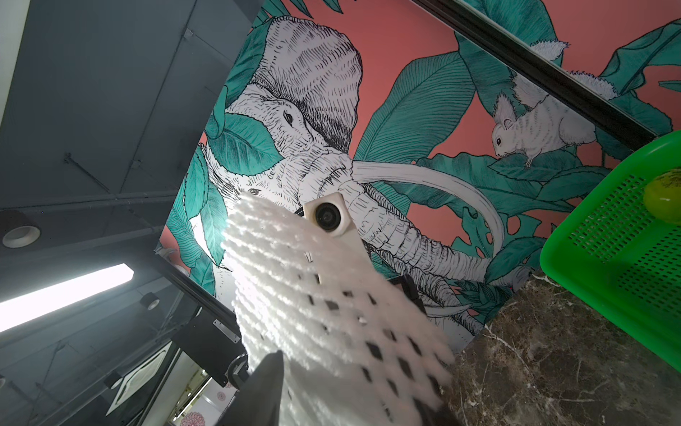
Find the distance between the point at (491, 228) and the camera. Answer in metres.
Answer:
The point at (491, 228) sits about 0.630 metres away.
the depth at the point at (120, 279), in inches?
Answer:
Around 25.0 inches.
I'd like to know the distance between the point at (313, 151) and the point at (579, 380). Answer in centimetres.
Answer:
It comes to 66.2 centimetres.
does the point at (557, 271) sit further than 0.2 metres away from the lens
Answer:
Yep.
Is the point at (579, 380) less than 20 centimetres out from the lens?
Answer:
Nope.
